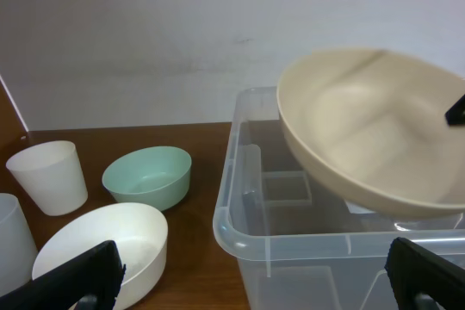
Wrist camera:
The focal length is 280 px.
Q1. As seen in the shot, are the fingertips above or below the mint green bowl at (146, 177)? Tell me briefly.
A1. In the shot, the fingertips are below the mint green bowl at (146, 177).

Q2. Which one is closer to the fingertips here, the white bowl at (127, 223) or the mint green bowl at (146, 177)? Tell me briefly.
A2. The white bowl is nearest.

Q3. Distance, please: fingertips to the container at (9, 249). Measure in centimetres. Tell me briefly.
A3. 28.9 cm, roughly.

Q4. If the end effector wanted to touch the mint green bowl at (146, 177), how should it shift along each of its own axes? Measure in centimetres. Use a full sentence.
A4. You'd move 17.2 cm to the left, 14.8 cm down and 30.1 cm forward.

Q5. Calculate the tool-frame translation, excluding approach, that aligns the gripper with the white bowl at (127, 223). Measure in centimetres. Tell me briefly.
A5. Move 14.7 cm to the left and 13.5 cm down.

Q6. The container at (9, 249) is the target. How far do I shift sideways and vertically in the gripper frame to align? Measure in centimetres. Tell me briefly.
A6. Shift 23.2 cm to the left and 12.0 cm down.

